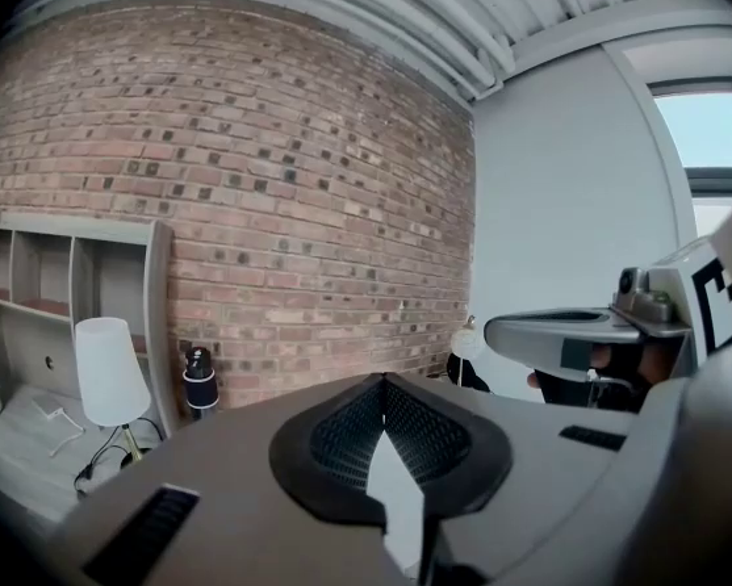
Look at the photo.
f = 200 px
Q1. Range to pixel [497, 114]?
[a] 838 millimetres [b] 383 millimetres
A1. a

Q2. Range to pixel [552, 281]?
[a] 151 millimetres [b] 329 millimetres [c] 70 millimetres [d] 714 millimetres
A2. d

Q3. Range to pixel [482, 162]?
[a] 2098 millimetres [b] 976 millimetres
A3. b

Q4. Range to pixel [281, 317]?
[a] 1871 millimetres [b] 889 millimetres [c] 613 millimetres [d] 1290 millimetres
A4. c

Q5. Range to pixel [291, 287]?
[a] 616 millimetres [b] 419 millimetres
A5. a

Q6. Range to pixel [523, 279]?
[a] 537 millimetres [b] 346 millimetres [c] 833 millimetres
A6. c

